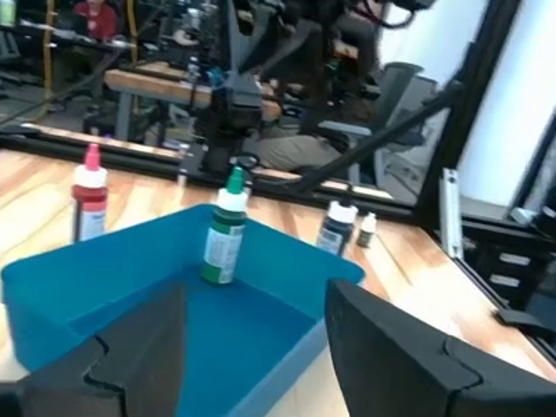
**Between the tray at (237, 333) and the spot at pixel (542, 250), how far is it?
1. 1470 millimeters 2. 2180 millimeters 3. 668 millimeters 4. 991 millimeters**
3

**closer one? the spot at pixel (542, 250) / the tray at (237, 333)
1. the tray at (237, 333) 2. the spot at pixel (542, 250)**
1

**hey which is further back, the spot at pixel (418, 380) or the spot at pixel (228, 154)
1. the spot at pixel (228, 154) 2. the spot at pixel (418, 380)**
1

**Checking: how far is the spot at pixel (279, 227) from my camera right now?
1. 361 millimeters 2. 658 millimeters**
2

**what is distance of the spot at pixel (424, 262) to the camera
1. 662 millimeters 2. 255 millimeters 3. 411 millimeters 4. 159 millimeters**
1

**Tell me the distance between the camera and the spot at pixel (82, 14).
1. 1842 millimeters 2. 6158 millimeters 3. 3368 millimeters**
3

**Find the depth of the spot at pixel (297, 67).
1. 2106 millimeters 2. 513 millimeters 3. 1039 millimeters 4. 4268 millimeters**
2

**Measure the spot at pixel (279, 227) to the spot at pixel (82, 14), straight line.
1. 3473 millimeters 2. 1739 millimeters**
1

